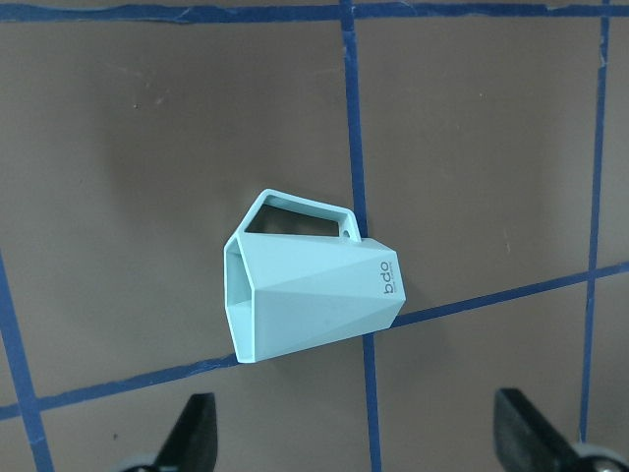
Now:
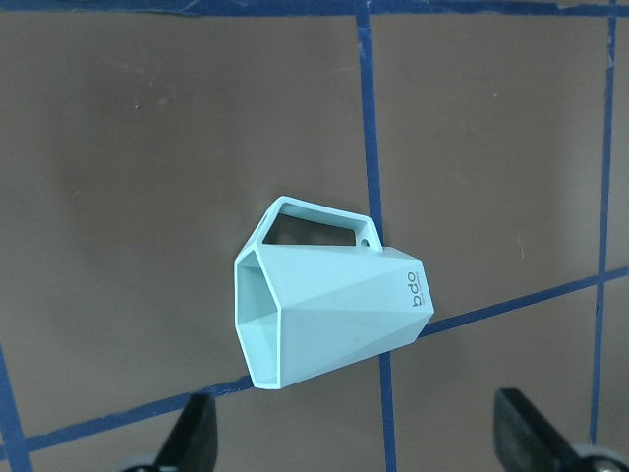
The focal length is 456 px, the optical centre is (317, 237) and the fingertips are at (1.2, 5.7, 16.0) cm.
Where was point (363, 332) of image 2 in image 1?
[334, 315]
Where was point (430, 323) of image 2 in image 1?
[411, 311]
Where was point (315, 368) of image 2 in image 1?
[288, 346]
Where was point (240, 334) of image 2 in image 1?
[228, 315]
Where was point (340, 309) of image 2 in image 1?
[309, 293]
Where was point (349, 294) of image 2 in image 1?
[319, 280]
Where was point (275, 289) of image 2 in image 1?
[251, 272]
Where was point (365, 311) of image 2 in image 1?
[333, 296]
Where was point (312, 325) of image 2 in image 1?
[281, 307]
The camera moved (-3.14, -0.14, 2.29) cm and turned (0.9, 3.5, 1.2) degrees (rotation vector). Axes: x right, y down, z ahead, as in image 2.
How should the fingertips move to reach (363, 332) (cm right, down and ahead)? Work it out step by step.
In image 1: (334, 315)
Lens distortion: small
Corrected for the turn = (334, 315) rotated by (-0.9, -3.5, -1.2) degrees = (308, 322)
Disparity in x = 308 − 363 = -55 px
Pixels from centre = 308 − 317 = -9 px
Depth = (focal length × move right − pixels from centre × move ahead) ÷ disparity = (456 × (-3.14) − (-9) × 2.29) ÷ (-55) = (-1431.84 − (-20.61)) ÷ (-55) = -1411.23 ÷ (-55) = 25.7 cm
Right of the camera = (x − centre x) × depth ÷ focal length = (363 − 317) × 25.7 ÷ 456 = 2.6 cm
Down from the camera = (y − centre y) × depth ÷ focal length = (332 − 237) × 25.7 ÷ 456 = 5.4 cm
Offset = (right, down, depth) − fingertips = (2.6, 5.4, 25.7) − (1.2, 5.7, 16.0) = (1.4, -0.3, 9.7) cm
Between the fingers? no
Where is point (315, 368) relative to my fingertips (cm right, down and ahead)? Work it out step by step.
In image 1: (288, 346)
Lens distortion: small
Corrected for the turn = (288, 346) rotated by (-0.9, -3.5, -1.2) degrees = (262, 355)
Disparity in x = 262 − 315 = -53 px
Pixels from centre = 262 − 317 = -55 px
Depth = (focal length × move right − pixels from centre × move ahead) ÷ disparity = (456 × (-3.14) − (-55) × 2.29) ÷ (-53) = (-1431.84 − (-125.95)) ÷ (-53) = -1305.89 ÷ (-53) = 24.6 cm
Right of the camera = (x − centre x) × depth ÷ focal length = (315 − 317) × 24.6 ÷ 456 = -0.1 cm
Down from the camera = (y − centre y) × depth ÷ focal length = (368 − 237) × 24.6 ÷ 456 = 7.1 cm
Offset = (right, down, depth) − fingertips = (-0.1, 7.1, 24.6) − (1.2, 5.7, 16.0) = (-1.3, 1.4, 8.6) cm
Between the fingers? no
